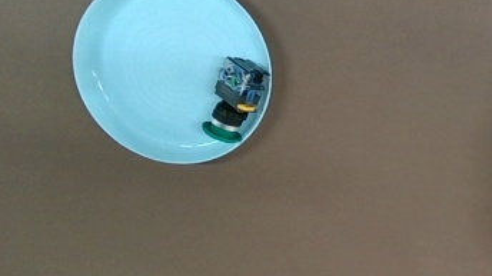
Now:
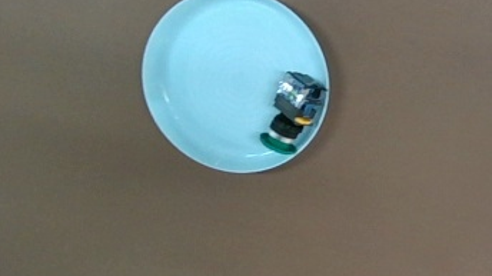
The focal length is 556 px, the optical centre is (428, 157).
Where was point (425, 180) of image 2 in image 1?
[377, 164]
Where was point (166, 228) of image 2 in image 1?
[111, 224]
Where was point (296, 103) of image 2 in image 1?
[238, 89]
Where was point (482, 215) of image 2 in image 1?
[437, 196]
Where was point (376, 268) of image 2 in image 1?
[332, 255]
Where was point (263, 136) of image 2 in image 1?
[206, 125]
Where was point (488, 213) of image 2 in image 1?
[443, 195]
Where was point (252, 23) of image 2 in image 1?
[187, 8]
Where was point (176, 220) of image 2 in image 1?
[121, 217]
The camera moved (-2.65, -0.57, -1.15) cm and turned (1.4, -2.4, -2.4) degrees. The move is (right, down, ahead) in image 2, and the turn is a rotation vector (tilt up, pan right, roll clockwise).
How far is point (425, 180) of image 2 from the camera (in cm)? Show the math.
In image 1: (377, 164)
Lens distortion: small
Corrected for the turn = (377, 164) rotated by (-1.4, 2.4, 2.4) degrees = (400, 176)
Disparity in x = 400 − 425 = -25 px
Pixels from centre = 400 − 428 = -28 px
Depth = (focal length × move right − pixels from centre × move ahead) / disparity = (556 × (-2.65) − (-28) × (-1.15)) / (-25) = (-1473.4 − 32.2) / (-25) = -1505.6 / (-25) = 60.2 cm
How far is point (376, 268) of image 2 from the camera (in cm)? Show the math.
In image 1: (332, 255)
Lens distortion: small
Corrected for the turn = (332, 255) rotated by (-1.4, 2.4, 2.4) degrees = (351, 265)
Disparity in x = 351 − 376 = -25 px
Pixels from centre = 351 − 428 = -77 px
Depth = (focal length × move right − pixels from centre × move ahead) / disparity = (556 × (-2.65) − (-77) × (-1.15)) / (-25) = (-1473.4 − 88.55) / (-25) = -1561.95 / (-25) = 62.5 cm
